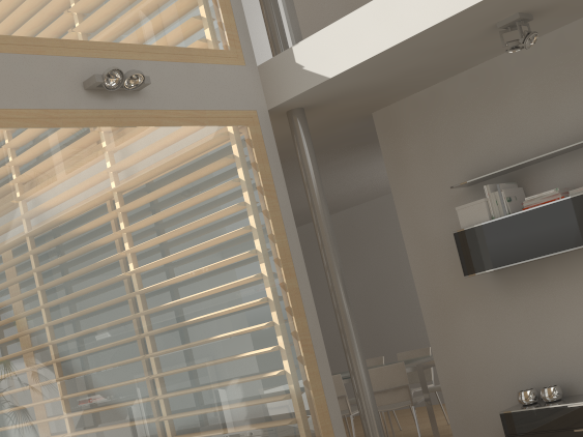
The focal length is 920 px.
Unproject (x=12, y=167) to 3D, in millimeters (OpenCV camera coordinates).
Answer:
(-1395, -256, 4643)

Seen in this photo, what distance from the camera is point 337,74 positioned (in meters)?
5.53

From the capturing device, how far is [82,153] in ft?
16.2

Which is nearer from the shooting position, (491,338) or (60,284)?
(60,284)

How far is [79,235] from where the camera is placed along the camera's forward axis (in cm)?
480

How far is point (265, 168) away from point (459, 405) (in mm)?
2203

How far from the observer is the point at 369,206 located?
1185 centimetres

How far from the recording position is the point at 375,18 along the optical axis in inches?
208

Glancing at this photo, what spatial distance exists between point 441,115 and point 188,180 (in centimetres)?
196

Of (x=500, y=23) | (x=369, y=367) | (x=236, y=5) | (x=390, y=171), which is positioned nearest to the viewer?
(x=500, y=23)

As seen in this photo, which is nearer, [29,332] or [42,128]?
[29,332]

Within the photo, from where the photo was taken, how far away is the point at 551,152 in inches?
219

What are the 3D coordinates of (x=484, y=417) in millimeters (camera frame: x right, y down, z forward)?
(1332, 1378, 6284)

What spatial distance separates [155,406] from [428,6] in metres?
2.60

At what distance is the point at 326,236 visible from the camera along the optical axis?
5.99 meters

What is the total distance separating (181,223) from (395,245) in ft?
21.7

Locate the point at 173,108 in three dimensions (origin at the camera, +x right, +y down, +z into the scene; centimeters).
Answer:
(-69, -65, 544)

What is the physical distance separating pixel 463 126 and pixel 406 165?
1.83 feet

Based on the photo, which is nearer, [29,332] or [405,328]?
[29,332]

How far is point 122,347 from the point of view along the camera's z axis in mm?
4799

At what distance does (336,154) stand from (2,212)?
13.2 feet

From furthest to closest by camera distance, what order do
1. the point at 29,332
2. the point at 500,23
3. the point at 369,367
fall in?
the point at 369,367 → the point at 500,23 → the point at 29,332

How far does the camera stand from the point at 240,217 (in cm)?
559
